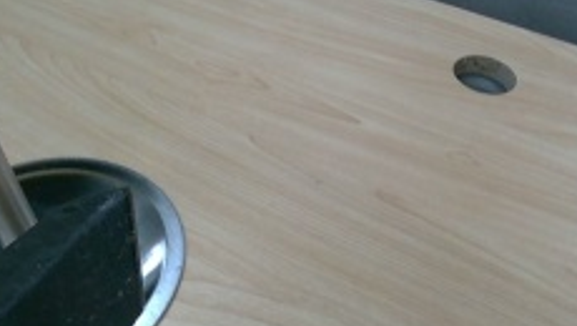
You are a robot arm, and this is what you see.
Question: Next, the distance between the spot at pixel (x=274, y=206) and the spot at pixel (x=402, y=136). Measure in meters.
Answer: 0.106 m

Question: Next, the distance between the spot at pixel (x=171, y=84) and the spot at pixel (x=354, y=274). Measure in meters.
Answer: 0.197 m

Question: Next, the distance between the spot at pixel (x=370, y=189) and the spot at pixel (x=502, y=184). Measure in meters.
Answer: 0.087 m

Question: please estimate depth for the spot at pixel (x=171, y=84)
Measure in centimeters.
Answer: 39.6 cm

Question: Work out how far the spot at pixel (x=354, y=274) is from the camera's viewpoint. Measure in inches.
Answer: 11.3 in

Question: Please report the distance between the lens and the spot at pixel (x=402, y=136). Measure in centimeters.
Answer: 36.6 cm

